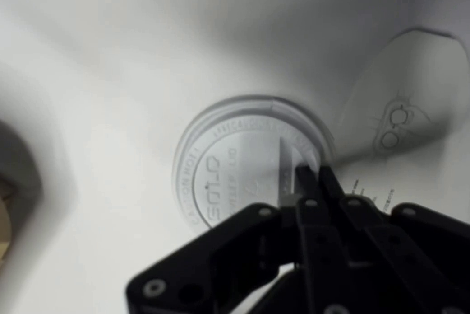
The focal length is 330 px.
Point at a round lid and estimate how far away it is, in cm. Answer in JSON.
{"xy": [254, 136], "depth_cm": 17.4}
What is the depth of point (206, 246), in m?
0.101
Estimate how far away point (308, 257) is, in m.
0.090
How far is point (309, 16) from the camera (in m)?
0.162
